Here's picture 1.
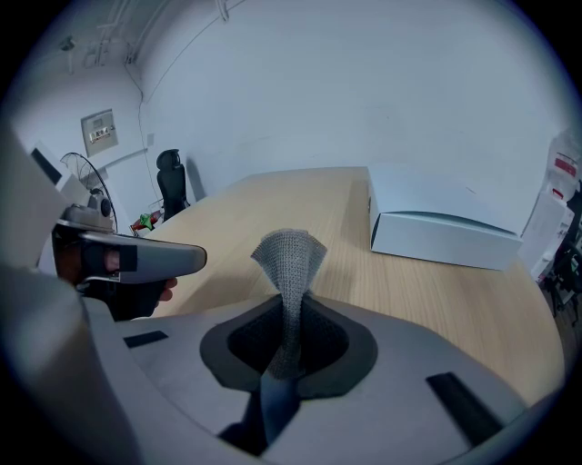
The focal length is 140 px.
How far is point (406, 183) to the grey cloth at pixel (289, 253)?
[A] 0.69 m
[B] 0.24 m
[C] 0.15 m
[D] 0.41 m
[B]

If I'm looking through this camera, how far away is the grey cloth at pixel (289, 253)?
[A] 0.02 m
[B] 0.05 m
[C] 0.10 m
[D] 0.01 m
[C]

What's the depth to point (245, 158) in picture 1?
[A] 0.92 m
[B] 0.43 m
[A]

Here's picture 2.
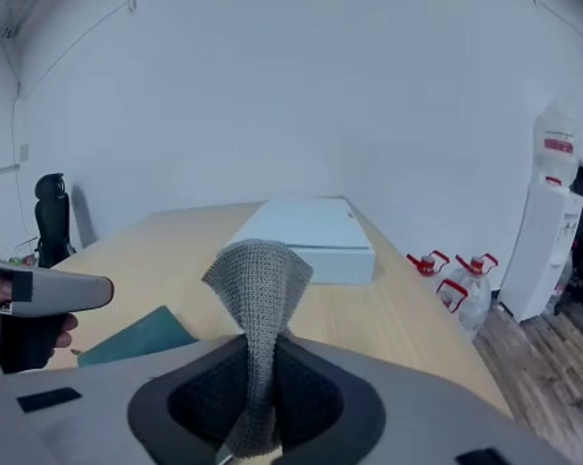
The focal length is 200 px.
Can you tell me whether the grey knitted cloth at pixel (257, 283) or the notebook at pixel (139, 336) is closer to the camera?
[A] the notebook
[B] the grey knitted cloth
[B]

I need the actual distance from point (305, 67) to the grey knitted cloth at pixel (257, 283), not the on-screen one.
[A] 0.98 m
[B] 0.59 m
[A]

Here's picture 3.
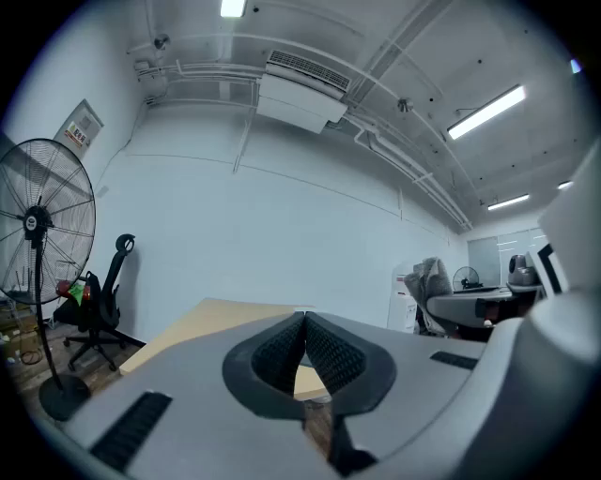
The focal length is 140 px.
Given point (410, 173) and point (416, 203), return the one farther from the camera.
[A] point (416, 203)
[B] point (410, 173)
[A]

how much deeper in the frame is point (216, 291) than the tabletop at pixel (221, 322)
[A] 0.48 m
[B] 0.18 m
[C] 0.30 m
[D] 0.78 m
[A]

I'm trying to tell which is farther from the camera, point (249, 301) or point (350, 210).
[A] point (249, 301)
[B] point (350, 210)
[B]

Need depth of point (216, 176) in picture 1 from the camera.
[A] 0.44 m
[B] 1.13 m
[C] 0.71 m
[B]

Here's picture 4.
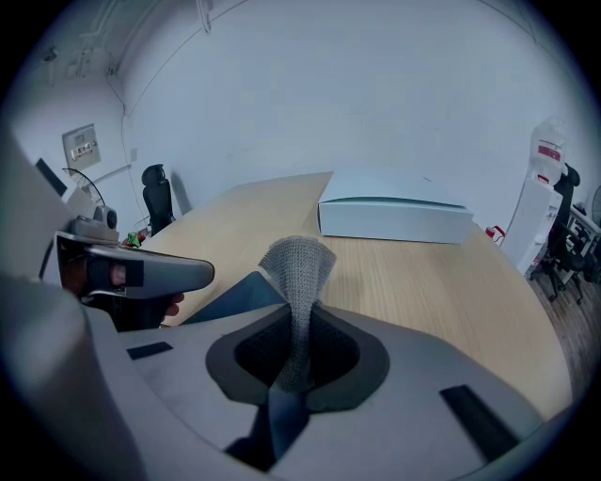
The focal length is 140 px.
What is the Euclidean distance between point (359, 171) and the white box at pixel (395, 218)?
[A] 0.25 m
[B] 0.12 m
[A]

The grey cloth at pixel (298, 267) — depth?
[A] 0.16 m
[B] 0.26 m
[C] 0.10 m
[C]

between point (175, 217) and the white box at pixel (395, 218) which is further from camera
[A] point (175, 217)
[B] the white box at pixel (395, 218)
[A]

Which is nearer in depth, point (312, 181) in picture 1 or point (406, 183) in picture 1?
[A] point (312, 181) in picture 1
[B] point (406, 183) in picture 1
[B]

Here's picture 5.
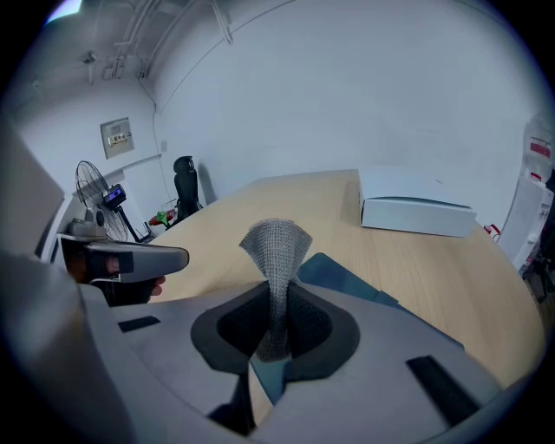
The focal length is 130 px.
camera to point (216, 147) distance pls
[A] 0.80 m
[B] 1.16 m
[B]

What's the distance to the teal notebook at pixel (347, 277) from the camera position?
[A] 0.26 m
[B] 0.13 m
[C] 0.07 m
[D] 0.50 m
[B]

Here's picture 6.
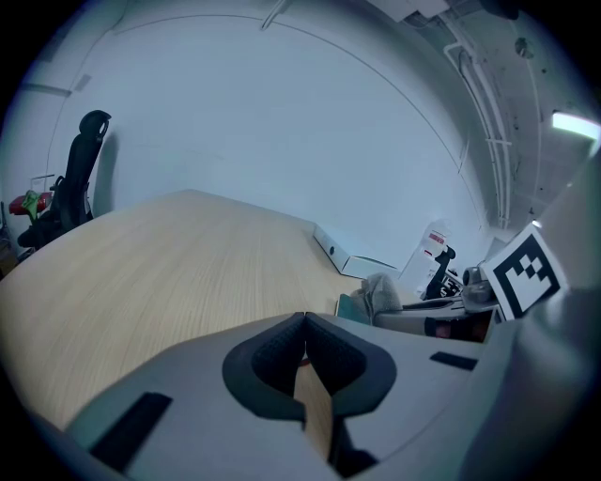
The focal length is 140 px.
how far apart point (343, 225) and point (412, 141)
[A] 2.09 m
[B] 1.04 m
[B]

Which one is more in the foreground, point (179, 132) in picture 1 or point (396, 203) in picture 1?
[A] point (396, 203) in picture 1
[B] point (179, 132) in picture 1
[A]

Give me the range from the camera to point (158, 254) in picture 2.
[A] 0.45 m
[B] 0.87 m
[A]

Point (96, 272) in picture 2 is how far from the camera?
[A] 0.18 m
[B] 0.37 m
[B]

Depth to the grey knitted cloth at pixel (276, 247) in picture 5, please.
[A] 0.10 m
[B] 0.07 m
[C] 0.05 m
[A]

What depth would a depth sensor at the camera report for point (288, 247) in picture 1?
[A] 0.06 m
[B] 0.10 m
[B]

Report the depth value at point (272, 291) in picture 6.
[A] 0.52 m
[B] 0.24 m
[B]

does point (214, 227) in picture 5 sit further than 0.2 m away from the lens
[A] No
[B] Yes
[B]

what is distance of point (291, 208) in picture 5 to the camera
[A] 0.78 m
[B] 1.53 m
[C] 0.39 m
[C]

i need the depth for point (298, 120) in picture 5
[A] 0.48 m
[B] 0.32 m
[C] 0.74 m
[C]

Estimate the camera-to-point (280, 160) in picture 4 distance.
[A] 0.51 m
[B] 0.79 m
[B]

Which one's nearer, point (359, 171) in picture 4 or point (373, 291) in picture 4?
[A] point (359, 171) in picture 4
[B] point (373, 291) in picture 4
[B]

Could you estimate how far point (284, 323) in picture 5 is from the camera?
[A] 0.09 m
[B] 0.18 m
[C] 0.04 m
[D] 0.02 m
[A]

